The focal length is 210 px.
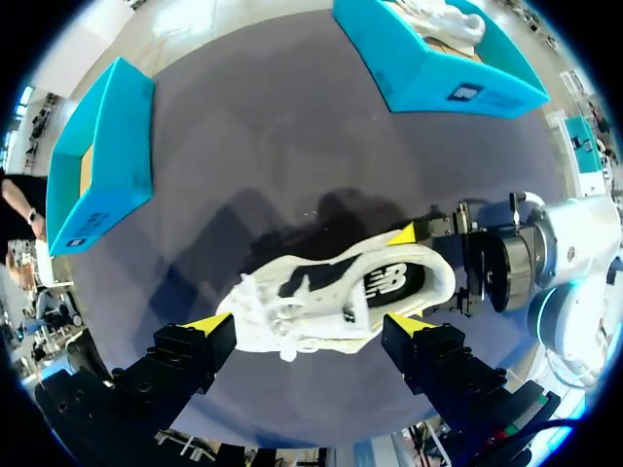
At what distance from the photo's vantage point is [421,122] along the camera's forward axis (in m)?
0.247

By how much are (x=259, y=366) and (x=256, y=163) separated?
31.6cm

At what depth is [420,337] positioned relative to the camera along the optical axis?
66 millimetres

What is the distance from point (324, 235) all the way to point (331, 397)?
0.289 meters

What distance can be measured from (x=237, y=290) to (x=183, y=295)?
15.3 centimetres

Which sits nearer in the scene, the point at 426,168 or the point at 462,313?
the point at 462,313

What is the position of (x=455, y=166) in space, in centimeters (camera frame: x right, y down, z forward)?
(22.7, -11.2, 24.9)

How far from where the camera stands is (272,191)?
0.874ft

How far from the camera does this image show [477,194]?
0.819 feet

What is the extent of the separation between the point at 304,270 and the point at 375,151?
0.185 metres

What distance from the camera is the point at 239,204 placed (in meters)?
0.269

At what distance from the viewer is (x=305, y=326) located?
0.187m

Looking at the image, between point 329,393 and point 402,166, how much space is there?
15.20 inches

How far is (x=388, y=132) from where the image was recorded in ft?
0.828

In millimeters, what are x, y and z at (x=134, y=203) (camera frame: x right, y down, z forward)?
(-306, -60, 260)

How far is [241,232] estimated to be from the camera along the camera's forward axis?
0.272 meters

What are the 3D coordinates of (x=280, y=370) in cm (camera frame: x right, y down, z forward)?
(-4.8, 21.6, 28.6)

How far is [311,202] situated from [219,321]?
0.200 m

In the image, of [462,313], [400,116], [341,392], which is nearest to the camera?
[462,313]

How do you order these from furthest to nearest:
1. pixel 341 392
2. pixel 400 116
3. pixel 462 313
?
pixel 341 392 → pixel 400 116 → pixel 462 313

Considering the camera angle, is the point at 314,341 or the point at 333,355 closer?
the point at 314,341

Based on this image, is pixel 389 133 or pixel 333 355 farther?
pixel 333 355

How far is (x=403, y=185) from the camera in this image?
257mm
